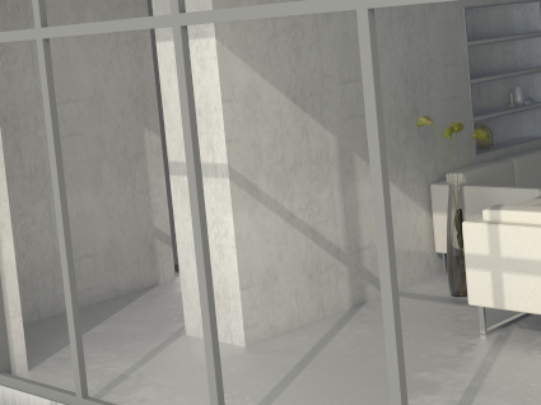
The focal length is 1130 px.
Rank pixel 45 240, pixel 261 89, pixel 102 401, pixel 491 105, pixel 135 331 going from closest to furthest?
1. pixel 102 401
2. pixel 261 89
3. pixel 135 331
4. pixel 45 240
5. pixel 491 105

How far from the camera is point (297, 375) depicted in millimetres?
5519

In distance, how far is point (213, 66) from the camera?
231 inches

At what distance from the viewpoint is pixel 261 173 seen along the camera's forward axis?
6092 mm

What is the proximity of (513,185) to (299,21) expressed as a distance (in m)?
2.04

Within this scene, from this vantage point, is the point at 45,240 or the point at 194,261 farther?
the point at 45,240

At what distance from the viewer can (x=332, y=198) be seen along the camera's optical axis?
21.3 feet

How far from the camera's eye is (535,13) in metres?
7.99

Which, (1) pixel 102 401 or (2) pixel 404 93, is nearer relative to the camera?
(1) pixel 102 401

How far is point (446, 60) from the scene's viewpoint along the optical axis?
7203mm

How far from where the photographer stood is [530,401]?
4.85 meters

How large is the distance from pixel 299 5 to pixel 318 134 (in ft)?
8.24

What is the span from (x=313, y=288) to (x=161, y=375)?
43.8 inches

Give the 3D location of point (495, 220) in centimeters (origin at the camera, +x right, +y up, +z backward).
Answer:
(114, -9, -573)

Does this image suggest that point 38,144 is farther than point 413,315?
Yes

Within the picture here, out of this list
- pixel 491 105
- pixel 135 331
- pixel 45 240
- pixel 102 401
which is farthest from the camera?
pixel 491 105

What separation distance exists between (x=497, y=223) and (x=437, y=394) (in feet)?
3.39

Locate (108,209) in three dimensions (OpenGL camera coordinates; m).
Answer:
(-1.05, -0.04, -7.42)

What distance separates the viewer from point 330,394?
520cm

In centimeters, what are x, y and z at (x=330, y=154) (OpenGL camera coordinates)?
(34, 27, -647)

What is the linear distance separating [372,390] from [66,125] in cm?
294

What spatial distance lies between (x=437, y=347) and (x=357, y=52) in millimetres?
1850

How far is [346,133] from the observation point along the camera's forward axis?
6.56m
